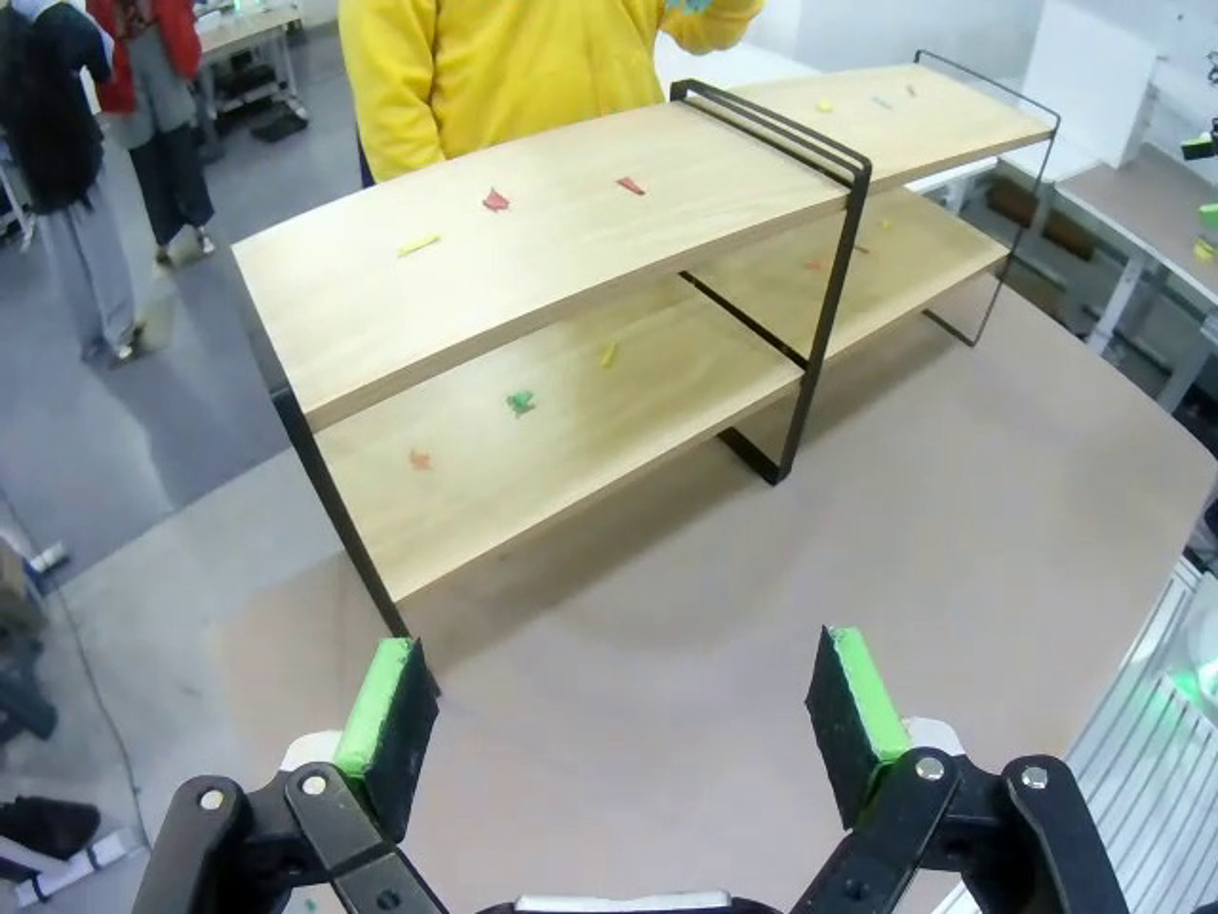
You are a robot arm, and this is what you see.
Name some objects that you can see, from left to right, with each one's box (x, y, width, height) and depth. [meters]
- wooden shelf: [236, 65, 813, 365]; 0.362 m
- wooden shelf: [318, 190, 685, 412]; 0.518 m
- green paper scrap: [506, 390, 31, 29]; 0.565 m

